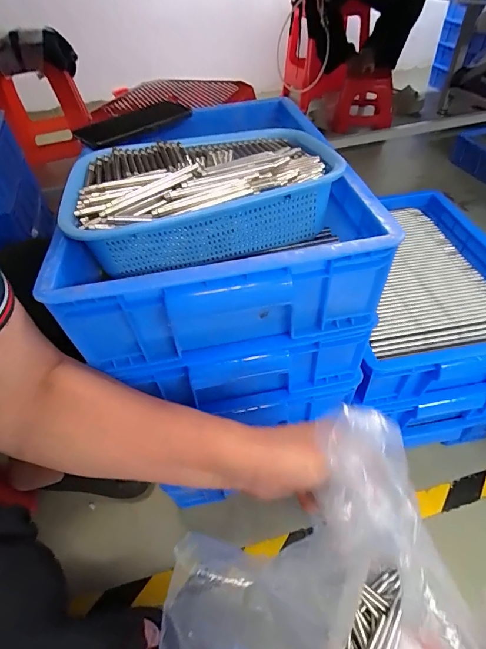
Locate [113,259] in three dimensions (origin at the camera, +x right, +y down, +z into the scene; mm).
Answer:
(-125, -63, 344)

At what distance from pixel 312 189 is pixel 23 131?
1.738 metres

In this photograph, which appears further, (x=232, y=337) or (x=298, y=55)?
(x=298, y=55)

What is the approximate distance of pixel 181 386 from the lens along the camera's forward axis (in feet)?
1.255

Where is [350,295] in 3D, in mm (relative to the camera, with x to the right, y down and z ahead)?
(103, -28, 341)

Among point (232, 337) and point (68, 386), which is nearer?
point (68, 386)

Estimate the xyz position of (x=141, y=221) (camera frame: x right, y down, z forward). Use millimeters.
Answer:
(-89, -90, 315)

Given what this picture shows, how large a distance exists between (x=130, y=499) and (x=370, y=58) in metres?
1.833

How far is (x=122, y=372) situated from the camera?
0.355m

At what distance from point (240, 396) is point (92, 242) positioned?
24.0 cm

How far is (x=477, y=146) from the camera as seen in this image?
4.501 ft

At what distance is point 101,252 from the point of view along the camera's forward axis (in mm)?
341

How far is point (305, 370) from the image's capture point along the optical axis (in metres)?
0.433

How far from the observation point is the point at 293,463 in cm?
27.1

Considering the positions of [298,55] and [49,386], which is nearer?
[49,386]

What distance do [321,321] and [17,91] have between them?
168.2cm

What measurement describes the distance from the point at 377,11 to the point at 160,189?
1710 millimetres

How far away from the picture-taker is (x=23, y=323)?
29.1 centimetres

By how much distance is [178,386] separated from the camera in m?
0.383

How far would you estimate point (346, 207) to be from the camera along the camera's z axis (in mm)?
370

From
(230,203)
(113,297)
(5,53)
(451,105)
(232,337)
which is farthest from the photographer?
(451,105)

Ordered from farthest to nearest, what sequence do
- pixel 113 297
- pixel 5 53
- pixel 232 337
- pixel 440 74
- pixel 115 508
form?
pixel 440 74, pixel 5 53, pixel 115 508, pixel 232 337, pixel 113 297

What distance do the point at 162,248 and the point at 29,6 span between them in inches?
67.55
